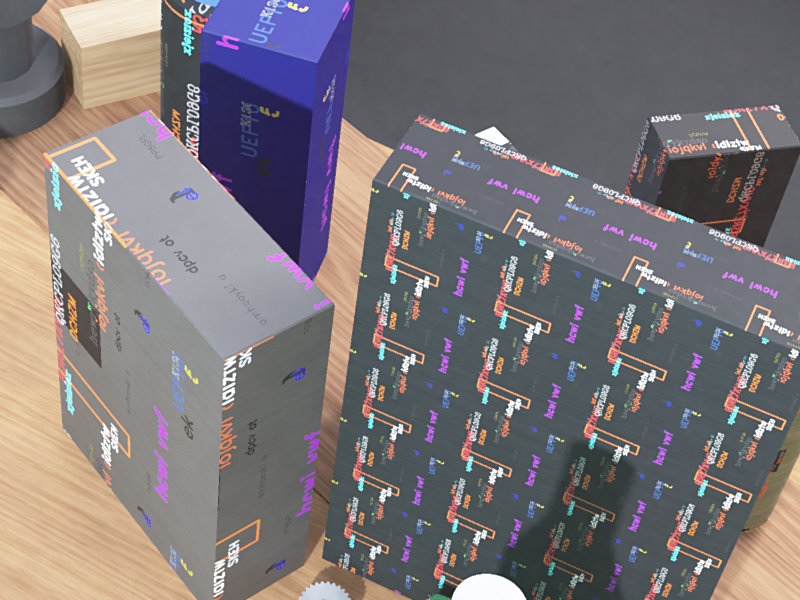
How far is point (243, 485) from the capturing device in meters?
0.813

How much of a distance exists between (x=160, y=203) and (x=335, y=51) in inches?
6.86

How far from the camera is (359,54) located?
248.4cm

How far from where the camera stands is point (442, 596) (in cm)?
87.2

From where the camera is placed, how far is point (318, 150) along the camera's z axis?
947mm

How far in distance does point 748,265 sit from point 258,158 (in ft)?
1.111

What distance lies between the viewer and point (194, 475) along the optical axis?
0.818m

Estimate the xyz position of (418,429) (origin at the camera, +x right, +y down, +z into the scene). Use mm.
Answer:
(9, 63, 804)

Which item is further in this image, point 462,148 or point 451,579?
point 451,579

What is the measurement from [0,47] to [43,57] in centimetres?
4.7

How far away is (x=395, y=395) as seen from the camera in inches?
31.28

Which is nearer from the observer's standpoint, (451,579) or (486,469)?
(486,469)

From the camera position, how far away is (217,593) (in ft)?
2.862

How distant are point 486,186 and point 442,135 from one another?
35mm

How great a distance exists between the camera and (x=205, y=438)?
0.785 metres

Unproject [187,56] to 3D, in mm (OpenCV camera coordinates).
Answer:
(-135, -155, 1051)

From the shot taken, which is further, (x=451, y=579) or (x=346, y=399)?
(x=451, y=579)
